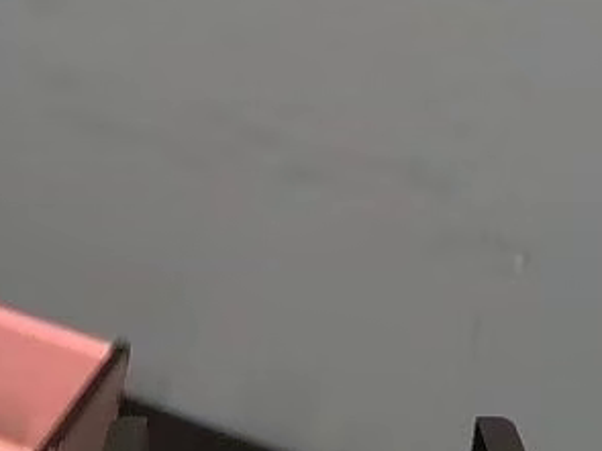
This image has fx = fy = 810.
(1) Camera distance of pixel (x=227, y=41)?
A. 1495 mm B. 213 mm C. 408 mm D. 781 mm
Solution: C
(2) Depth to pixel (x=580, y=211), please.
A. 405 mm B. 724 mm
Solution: A
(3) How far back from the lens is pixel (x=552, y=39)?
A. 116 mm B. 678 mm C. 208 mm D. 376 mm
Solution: D
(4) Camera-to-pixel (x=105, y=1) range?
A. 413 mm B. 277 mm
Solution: A
